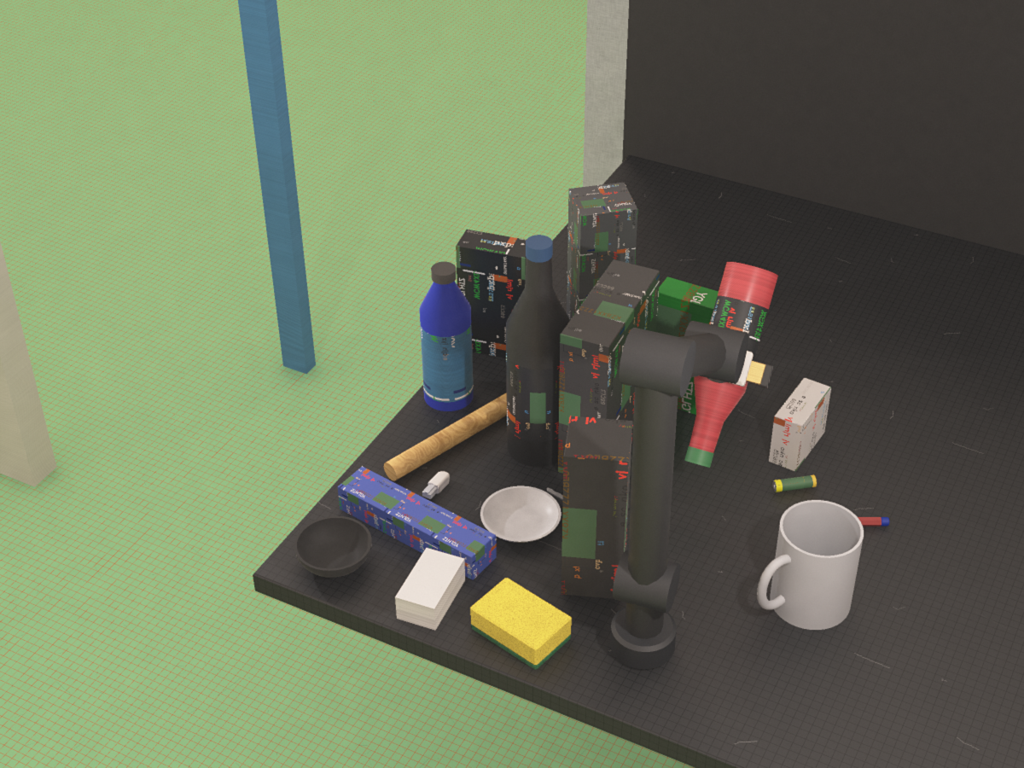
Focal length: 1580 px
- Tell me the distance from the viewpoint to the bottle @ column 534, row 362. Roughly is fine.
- Around 6 feet
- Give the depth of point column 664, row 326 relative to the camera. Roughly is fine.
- Around 6 feet
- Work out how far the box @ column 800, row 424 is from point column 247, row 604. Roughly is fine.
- Around 4 feet
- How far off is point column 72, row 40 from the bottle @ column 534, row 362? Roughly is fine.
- Around 11 feet
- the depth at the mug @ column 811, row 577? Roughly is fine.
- Around 5 feet
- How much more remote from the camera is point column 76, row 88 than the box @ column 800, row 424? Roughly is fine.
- Around 8 feet
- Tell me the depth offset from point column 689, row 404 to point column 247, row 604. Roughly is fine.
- Around 3 feet
